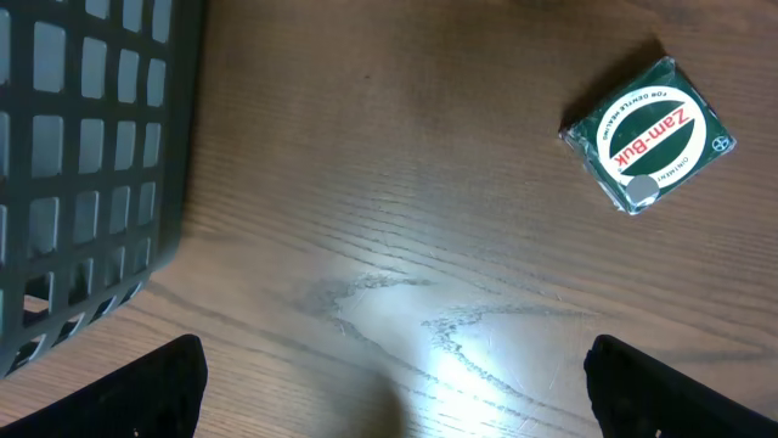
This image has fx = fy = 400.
Seen from the wrist camera, the green round-label Zam-Buk tin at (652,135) sits off the gripper axis vertically, at 1.9 cm up.
The side-to-side move that centers the gripper on the green round-label Zam-Buk tin is 14.3 cm right.
The green round-label Zam-Buk tin is at a depth of 21.4 cm.
